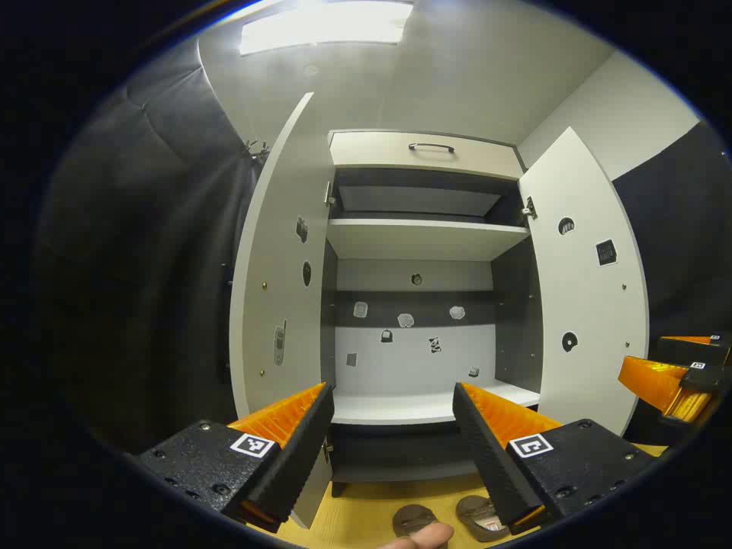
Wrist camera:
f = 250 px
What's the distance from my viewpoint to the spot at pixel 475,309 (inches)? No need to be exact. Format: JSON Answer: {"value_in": 26}
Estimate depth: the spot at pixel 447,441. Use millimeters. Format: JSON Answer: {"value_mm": 491}
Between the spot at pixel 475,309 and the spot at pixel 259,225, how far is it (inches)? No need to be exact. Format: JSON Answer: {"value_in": 25}
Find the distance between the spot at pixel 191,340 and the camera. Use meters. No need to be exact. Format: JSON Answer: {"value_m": 0.53}
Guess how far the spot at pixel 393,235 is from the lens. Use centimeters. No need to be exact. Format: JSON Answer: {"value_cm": 55}
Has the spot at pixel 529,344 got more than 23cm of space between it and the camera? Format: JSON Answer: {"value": true}
